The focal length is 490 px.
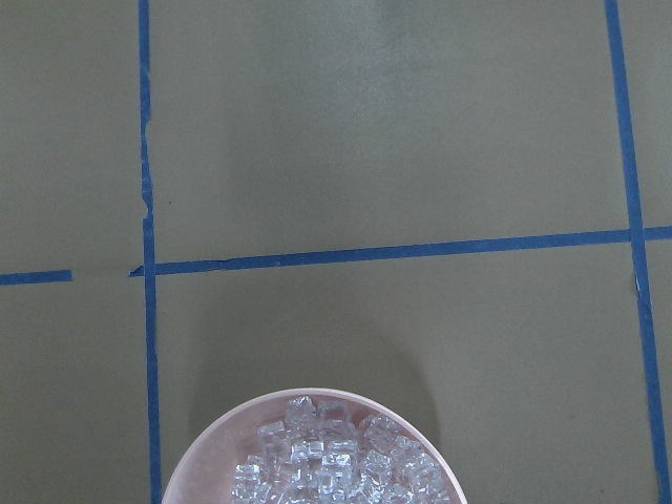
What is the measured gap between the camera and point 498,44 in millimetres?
407

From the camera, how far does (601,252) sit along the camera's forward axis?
0.39 meters

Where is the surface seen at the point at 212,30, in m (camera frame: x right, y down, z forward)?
(-0.111, -0.196, 0.434)

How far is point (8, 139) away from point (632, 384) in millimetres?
577

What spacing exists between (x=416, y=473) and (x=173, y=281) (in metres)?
0.25

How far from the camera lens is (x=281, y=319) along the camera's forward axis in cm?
40.9

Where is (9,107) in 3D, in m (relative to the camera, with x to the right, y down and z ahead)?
(-0.304, -0.133, 0.449)

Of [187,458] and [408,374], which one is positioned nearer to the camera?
[187,458]

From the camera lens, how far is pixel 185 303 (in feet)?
1.37

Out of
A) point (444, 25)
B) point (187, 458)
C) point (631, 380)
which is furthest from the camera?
point (444, 25)

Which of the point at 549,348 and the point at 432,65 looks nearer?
the point at 549,348

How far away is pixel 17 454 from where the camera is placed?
42.5cm

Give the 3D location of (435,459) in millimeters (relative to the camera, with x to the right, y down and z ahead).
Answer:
(61, 130, 303)

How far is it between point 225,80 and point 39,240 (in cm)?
22.1

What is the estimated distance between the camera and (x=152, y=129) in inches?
17.04

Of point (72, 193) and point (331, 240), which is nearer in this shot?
point (331, 240)

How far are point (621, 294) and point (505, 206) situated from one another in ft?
0.37

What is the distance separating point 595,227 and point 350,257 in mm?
199

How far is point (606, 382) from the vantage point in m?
0.38

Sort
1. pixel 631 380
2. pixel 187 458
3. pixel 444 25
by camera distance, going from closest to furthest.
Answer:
1. pixel 187 458
2. pixel 631 380
3. pixel 444 25

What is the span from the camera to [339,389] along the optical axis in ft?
1.31

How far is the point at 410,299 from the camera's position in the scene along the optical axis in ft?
1.31

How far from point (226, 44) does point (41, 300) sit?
0.28 metres
